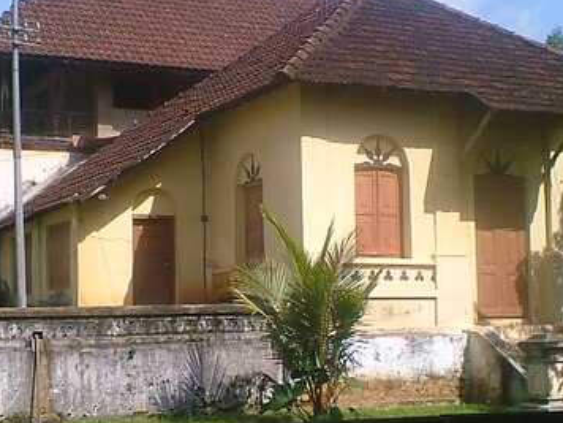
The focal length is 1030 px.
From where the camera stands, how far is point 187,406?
12.6 metres

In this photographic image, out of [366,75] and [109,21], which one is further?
[109,21]

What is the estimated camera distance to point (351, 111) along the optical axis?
1510 centimetres

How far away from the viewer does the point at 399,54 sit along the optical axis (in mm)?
15446

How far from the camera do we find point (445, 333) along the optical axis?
14.9 meters

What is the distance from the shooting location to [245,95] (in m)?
15.0

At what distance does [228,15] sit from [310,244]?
10531mm

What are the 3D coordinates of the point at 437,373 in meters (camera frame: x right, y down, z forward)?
(2.22, 2.30, 14.74)

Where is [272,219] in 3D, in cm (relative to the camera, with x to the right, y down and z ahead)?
(-10, 9, 1198)

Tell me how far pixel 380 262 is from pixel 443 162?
1.97 metres

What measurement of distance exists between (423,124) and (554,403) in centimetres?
454

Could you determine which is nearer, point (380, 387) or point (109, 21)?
point (380, 387)

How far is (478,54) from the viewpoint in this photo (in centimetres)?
1646

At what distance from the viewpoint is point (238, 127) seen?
16.6m

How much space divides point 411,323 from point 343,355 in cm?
322

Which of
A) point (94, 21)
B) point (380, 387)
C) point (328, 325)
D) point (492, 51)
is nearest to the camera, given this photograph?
point (328, 325)

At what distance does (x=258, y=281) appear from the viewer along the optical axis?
1208cm

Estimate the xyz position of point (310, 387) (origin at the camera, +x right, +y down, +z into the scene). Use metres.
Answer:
(0.34, 2.04, 11.94)

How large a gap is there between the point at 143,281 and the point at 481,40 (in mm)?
6973

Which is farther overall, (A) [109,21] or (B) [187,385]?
(A) [109,21]

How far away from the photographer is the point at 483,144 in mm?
16121

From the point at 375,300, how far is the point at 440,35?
4588mm

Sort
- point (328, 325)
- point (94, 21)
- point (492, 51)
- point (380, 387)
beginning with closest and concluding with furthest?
1. point (328, 325)
2. point (380, 387)
3. point (492, 51)
4. point (94, 21)
